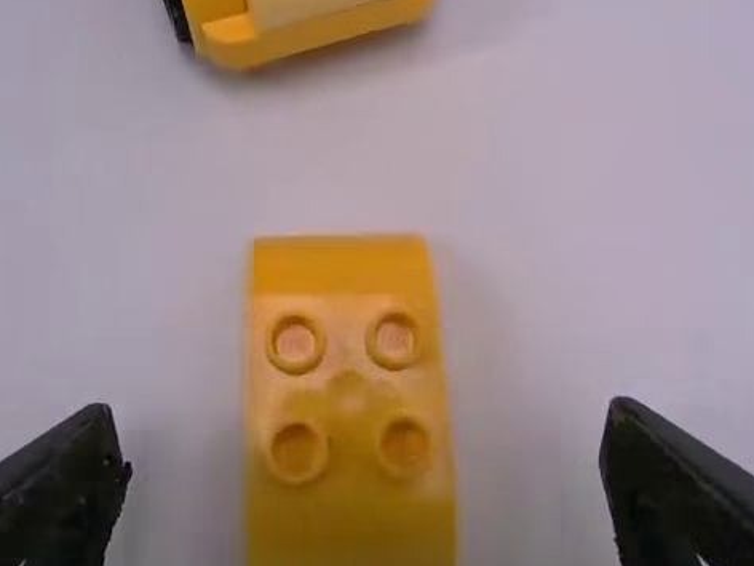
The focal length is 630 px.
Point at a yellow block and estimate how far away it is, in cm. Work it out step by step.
Position in the image: (350, 475)
Opposite edges: (246, 410), (446, 410)
Size in the image = 446 - 246 = 200 px
Physical size ≈ 2.9 cm
Depth = focal length × physical size / size in the image = 630 × 2.9 / 200 = 9.1 cm
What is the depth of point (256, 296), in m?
0.098
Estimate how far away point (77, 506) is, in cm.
8.2
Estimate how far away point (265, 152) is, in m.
0.135
